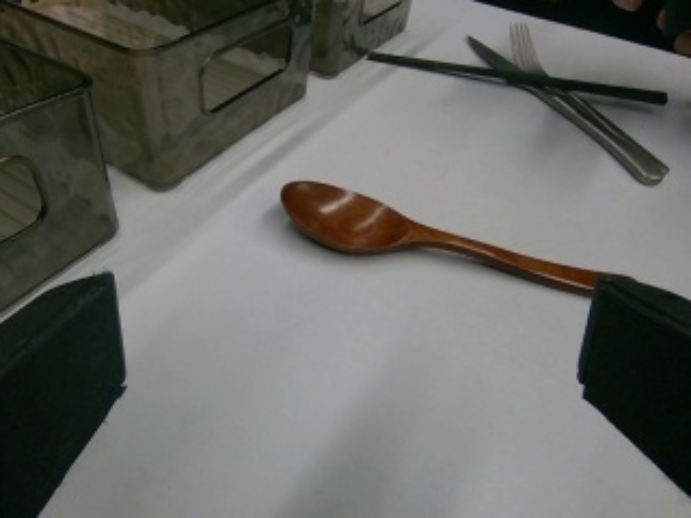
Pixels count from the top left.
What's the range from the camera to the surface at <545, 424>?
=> Approx. 19.2 centimeters
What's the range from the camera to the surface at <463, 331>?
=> Approx. 21.8 centimeters
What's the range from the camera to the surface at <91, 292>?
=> Approx. 7.7 centimeters
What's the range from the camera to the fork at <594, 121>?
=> Approx. 36.2 centimeters
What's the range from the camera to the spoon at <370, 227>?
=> Approx. 23.8 centimeters
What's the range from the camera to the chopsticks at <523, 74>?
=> Approx. 39.8 centimeters
